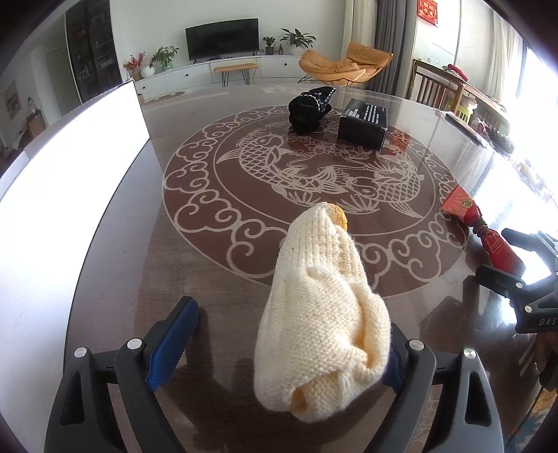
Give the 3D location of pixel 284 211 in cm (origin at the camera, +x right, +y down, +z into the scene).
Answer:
(0.9, -2.4, 16.3)

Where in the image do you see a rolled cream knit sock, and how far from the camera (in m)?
(321,314), 0.066 m

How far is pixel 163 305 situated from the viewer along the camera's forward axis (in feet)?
0.391

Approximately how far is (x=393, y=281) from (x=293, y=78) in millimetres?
2806

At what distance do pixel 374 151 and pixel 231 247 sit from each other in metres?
0.206

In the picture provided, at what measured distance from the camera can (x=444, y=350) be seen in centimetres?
9.5

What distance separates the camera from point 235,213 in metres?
0.162

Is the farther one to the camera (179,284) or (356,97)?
(356,97)

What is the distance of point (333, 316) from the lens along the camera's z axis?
0.213ft

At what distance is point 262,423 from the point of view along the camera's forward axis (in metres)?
0.081

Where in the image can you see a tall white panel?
(69,167)

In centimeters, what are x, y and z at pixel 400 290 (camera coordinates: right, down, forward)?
(8.4, 3.2, 12.3)

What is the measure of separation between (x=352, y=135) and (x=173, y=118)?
0.296m

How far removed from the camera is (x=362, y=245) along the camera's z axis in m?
0.144

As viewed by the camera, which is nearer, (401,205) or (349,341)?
(349,341)

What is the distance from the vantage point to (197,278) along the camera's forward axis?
5.14 inches

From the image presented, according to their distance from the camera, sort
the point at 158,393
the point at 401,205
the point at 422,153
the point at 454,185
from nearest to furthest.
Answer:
the point at 158,393 → the point at 401,205 → the point at 454,185 → the point at 422,153

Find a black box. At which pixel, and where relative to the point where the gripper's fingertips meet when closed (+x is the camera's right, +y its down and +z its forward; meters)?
(362, 124), offset (0.102, -0.170, 0.073)

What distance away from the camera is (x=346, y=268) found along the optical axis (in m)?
0.084

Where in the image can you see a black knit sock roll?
(308,108)

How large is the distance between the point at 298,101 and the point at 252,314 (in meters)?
0.241
